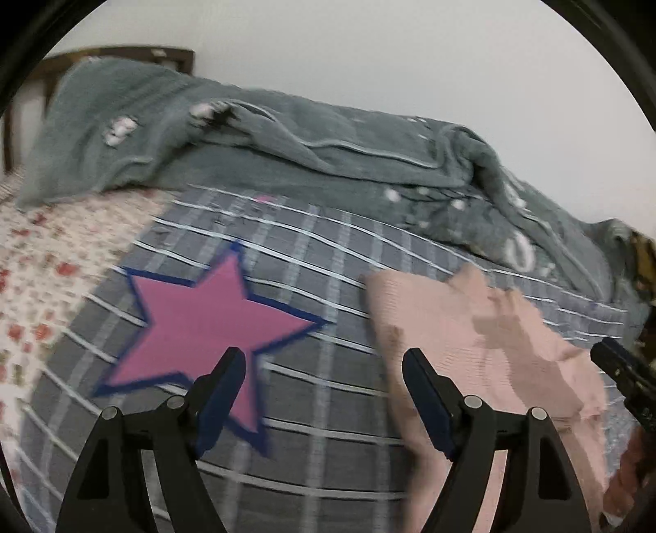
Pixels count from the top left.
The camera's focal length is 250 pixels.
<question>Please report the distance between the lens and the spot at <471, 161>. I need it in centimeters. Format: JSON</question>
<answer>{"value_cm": 33.0}</answer>
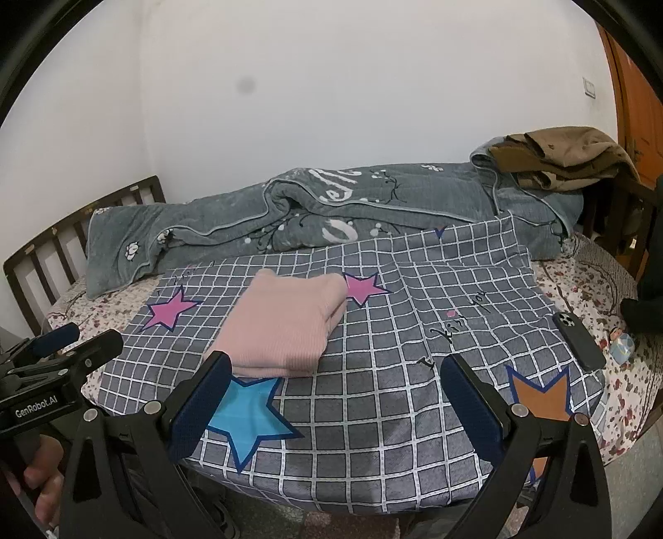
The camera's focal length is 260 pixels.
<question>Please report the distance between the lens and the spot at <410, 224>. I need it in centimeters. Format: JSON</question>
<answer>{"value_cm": 63.6}</answer>
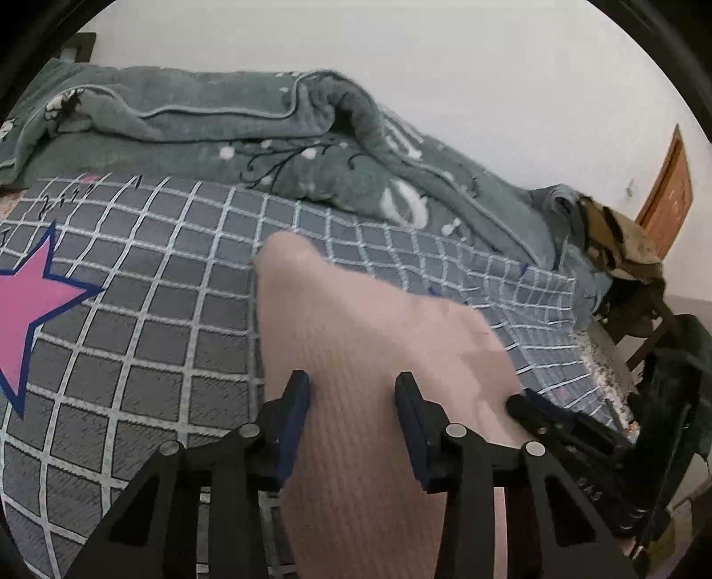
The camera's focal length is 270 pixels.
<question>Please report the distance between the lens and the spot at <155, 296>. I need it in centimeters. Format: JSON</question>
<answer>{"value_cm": 16.9}</answer>
